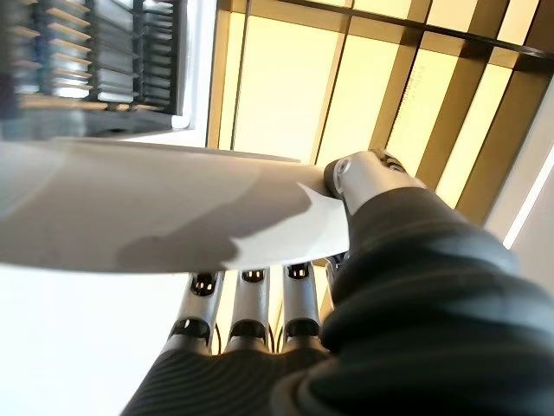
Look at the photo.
**I'm wondering how far pixel (48,320) is from pixel (132,48). Give it in inches. A rough figure will do.**
16 inches.

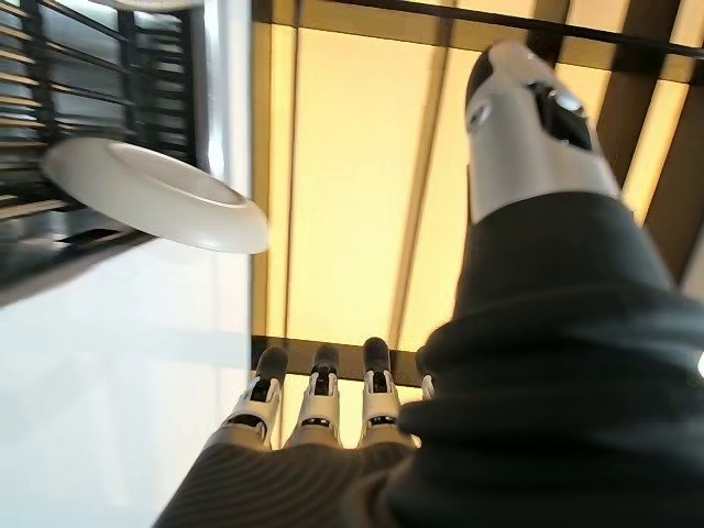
**I'm wondering how far pixel (165,110) is from pixel (675,265). Give it in inches. A rough figure will do.**
32 inches.

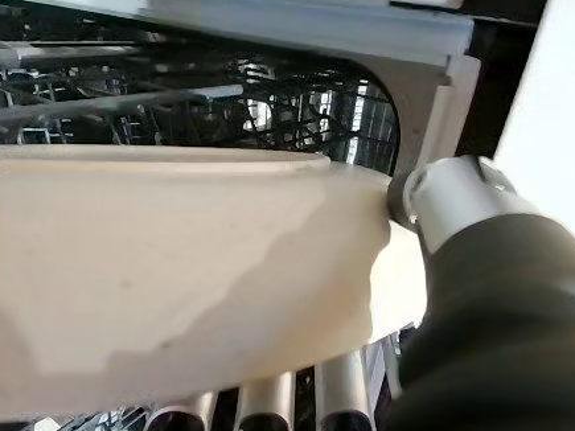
**I'm wondering how far pixel (138,267) is from pixel (231,221). Give it in inches. A rough figure will do.**
1 inch.

